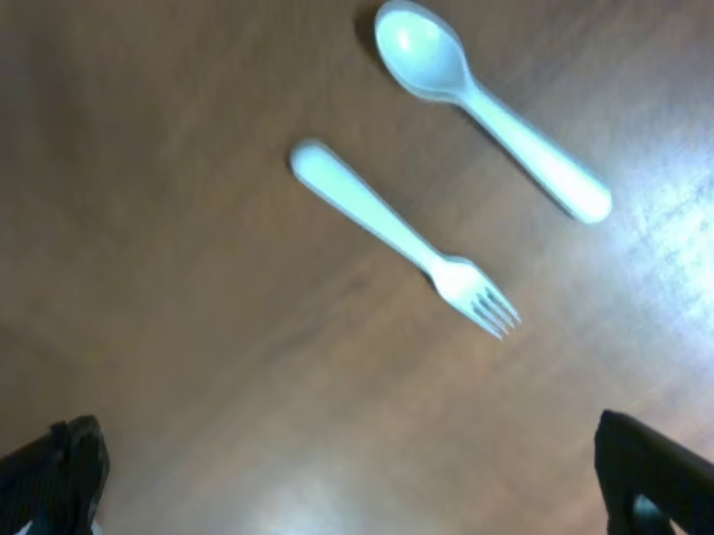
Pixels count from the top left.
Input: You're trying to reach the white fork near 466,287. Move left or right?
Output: The answer is right.
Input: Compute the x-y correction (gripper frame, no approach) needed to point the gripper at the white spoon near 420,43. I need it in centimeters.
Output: Move 4.0 centimetres right and 7.2 centimetres up.
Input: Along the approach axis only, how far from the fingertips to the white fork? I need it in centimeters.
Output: 18.5 centimetres forward.
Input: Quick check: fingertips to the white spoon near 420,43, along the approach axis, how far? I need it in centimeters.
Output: Still 19.7 centimetres.
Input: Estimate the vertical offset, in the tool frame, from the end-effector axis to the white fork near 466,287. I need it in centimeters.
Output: Move 6.0 centimetres down.
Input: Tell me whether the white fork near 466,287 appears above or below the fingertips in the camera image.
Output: The white fork near 466,287 appears above the fingertips in the camera image.
